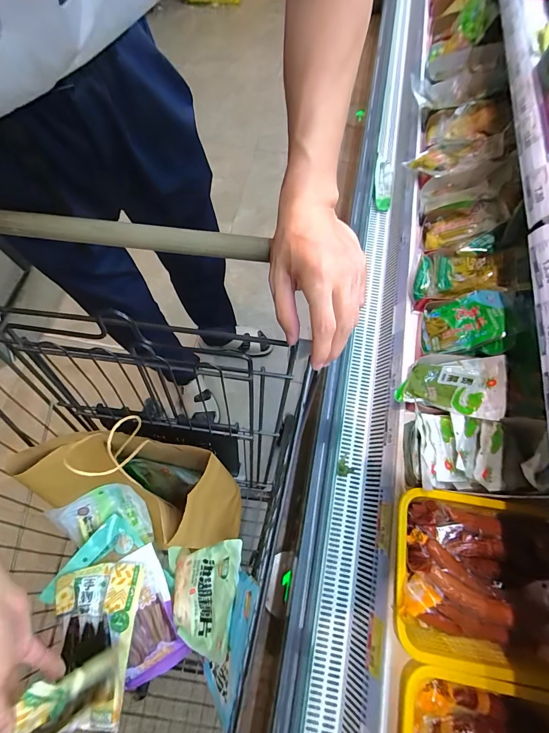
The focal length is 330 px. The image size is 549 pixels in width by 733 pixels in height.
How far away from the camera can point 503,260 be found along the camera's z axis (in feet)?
2.518

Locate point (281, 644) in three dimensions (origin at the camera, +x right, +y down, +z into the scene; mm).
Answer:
(14, 573, 675)

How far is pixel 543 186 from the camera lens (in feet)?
1.853

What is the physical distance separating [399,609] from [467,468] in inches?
10.66

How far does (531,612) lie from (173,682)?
612 millimetres

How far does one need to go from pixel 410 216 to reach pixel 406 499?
2.534 ft

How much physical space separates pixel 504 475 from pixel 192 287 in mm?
838

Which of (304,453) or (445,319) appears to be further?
(304,453)

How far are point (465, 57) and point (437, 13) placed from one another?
1.136 feet

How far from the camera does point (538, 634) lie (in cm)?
53.5

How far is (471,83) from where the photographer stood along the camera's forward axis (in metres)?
1.042

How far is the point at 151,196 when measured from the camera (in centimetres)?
50.5

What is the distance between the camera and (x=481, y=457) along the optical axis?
24.17 inches

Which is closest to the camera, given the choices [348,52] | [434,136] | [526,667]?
[348,52]

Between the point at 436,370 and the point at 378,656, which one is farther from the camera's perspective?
the point at 436,370

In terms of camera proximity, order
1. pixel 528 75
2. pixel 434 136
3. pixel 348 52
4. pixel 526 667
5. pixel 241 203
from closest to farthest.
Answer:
pixel 348 52
pixel 526 667
pixel 528 75
pixel 434 136
pixel 241 203

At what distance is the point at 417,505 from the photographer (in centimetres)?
61.3

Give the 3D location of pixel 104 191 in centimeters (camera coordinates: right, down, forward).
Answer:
(-23.9, -24.6, 46.0)

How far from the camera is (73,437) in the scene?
0.471m

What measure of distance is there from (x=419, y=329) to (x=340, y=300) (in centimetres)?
60.8

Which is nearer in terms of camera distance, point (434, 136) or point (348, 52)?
point (348, 52)

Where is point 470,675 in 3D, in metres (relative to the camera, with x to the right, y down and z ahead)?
(0.300, 0.472, 0.501)

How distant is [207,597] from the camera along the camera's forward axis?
0.536 m
